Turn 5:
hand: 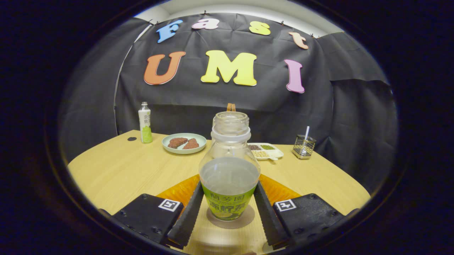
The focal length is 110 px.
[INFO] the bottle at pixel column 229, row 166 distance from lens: 10.0 cm
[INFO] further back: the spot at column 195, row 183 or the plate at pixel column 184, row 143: the plate at pixel column 184, row 143
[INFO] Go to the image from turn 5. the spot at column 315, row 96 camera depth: 66.2 cm
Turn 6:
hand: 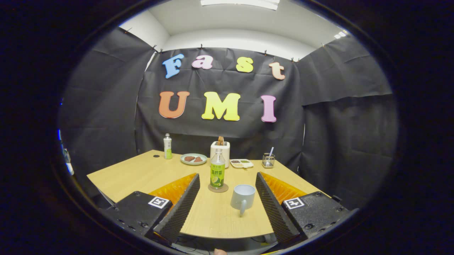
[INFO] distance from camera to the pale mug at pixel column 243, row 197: 29.4 cm
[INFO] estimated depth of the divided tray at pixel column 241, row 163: 78.9 cm
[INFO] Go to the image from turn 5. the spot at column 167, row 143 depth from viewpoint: 45.5 cm
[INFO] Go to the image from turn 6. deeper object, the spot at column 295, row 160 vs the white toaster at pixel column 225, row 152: the spot at column 295, row 160
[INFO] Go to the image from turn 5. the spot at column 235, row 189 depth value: 9.3 cm
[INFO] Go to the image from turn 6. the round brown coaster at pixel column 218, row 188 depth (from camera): 44.0 cm
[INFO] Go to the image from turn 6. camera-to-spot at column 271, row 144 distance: 106.3 cm
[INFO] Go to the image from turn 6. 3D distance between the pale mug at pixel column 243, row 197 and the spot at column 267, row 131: 86.3 cm
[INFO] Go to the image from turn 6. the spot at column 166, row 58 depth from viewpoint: 92.6 cm
